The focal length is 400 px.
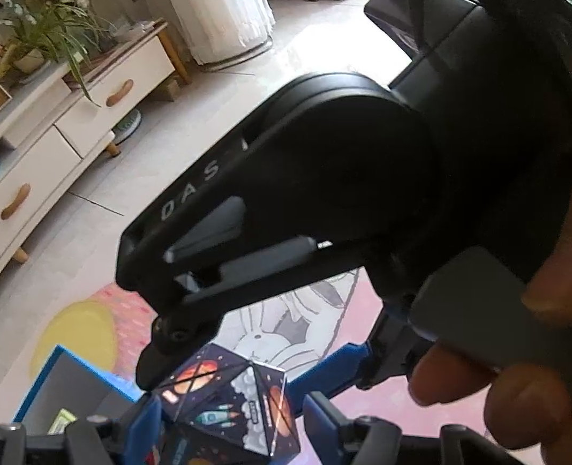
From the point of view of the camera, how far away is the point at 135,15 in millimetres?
1526

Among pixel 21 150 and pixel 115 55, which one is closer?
pixel 21 150

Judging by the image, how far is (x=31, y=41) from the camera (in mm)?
1139

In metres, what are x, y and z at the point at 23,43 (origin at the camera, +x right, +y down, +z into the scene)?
(-0.923, -0.766, 1.138)

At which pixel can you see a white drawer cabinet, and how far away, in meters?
(21, 197), 1.125 meters

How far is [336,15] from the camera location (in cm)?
179.2

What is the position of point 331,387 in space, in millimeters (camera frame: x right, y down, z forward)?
(28, 88, 218)

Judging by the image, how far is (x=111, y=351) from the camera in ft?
1.36

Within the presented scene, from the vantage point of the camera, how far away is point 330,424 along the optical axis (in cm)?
10.4

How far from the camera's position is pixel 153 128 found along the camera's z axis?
1.50 m

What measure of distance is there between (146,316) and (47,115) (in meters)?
1.12

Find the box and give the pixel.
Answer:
(59, 385)

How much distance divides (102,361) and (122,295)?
89 mm

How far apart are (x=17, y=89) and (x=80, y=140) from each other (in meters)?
0.33

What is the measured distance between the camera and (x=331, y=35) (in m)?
1.66

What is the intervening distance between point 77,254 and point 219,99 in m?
0.81

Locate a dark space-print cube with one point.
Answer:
(230, 422)

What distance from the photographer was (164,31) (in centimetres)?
142.4

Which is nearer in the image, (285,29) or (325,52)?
(325,52)
